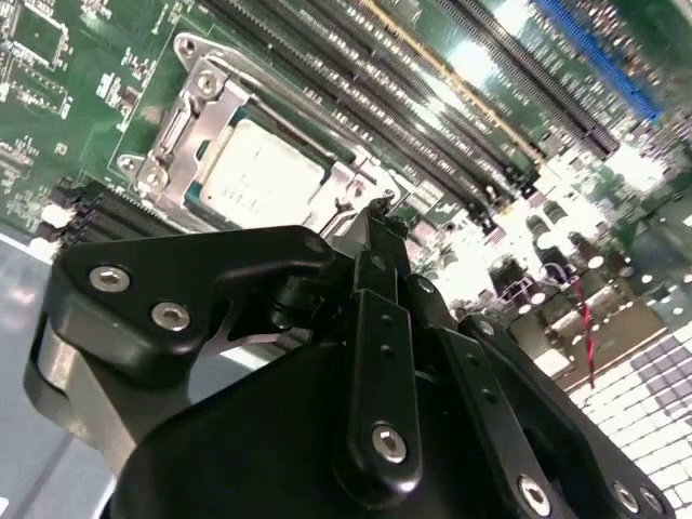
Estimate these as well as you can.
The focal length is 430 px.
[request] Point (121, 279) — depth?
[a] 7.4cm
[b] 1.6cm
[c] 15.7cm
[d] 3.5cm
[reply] [a]
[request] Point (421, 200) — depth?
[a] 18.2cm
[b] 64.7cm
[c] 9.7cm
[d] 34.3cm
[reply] [a]
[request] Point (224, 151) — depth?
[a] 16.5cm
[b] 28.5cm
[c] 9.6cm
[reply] [a]
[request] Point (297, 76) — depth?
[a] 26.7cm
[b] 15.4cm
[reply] [b]
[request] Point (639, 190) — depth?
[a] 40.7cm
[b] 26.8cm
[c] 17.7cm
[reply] [c]
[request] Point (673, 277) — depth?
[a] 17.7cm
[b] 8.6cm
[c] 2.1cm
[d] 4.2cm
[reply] [a]
